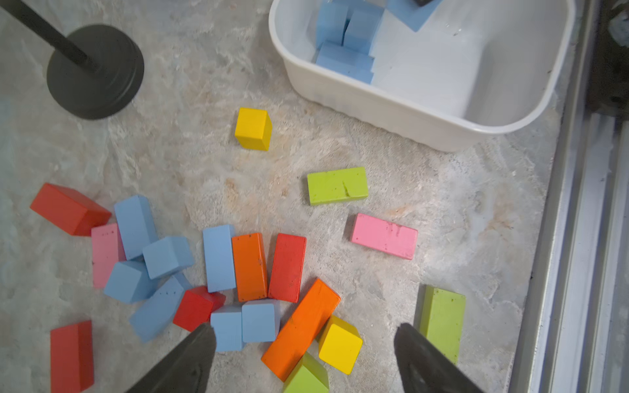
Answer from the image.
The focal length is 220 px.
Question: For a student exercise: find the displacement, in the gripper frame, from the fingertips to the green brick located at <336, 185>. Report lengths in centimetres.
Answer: Right 3.1 centimetres, up 0.5 centimetres, forward 14.2 centimetres.

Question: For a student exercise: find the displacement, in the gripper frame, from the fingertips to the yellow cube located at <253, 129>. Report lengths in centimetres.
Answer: Left 5.2 centimetres, up 5.2 centimetres, forward 16.5 centimetres.

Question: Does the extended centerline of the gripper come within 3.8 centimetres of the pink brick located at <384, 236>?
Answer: No.

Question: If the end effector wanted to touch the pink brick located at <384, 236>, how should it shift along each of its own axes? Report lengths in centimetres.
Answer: Right 7.5 centimetres, down 3.2 centimetres, forward 11.3 centimetres.

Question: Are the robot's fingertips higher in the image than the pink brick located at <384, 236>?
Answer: No.

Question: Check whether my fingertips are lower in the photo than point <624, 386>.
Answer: No.

